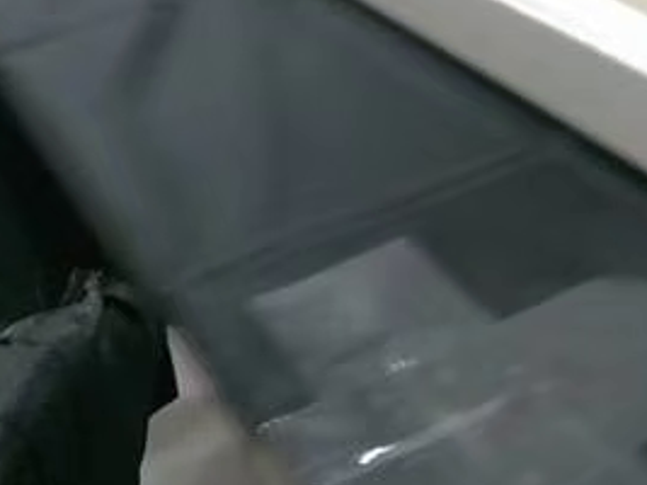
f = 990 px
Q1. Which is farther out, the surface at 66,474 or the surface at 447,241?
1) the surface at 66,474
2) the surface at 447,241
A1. 2

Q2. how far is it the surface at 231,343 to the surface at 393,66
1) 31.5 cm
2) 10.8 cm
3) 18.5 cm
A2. 3

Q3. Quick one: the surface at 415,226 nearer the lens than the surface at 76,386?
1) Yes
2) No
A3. 2

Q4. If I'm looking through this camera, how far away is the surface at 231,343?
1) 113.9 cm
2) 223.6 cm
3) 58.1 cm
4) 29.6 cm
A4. 4

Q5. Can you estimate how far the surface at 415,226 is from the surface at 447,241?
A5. 1.4 cm

